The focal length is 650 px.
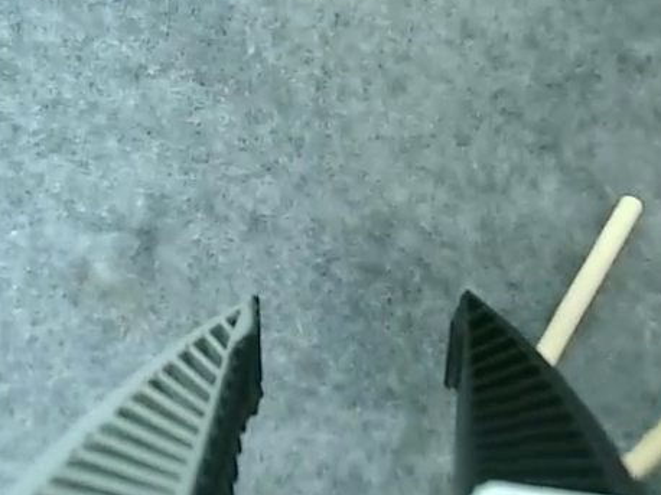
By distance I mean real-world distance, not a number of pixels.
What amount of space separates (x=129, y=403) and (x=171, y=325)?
6.5cm

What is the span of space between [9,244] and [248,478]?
8.3cm

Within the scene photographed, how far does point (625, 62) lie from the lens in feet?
0.520

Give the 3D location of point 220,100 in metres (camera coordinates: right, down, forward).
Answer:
(-0.027, -0.036, 0.160)

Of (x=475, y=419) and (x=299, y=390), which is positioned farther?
(x=299, y=390)

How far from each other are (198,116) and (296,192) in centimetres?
3.1

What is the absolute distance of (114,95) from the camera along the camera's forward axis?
0.528 ft

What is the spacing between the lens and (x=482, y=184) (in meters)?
0.159

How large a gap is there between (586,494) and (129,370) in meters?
0.115

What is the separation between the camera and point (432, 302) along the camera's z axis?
0.161 meters

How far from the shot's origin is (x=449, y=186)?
16.0 cm

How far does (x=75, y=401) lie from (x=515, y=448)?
115 millimetres

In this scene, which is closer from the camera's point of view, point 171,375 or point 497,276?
point 171,375

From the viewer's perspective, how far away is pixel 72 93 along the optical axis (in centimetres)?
16.1

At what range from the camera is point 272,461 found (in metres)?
0.162

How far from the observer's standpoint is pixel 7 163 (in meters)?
0.161

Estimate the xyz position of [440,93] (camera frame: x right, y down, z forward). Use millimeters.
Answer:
(27, -38, 159)

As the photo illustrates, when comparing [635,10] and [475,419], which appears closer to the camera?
[475,419]

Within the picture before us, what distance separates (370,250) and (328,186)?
0.019m

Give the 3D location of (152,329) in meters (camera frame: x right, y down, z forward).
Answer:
(-0.044, 0.020, 0.162)

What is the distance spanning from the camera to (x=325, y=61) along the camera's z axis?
0.160 m
